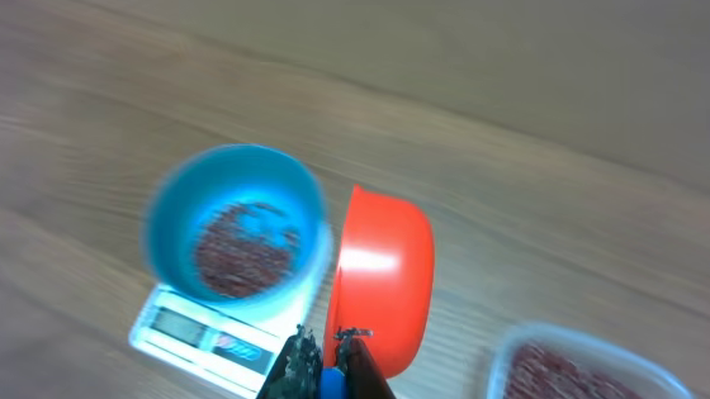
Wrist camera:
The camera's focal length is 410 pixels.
is the spot at (573, 23) further away than 90 cm from cam
True or false? -> False
Say the depth of the spot at (159, 25). Round it. Reply in plain English. -> Depth: 68 cm.
Please compare the spot at (204, 329) and the spot at (204, 27) and say which is nearer to the camera. Reply in plain English. -> The spot at (204, 329) sits closer.
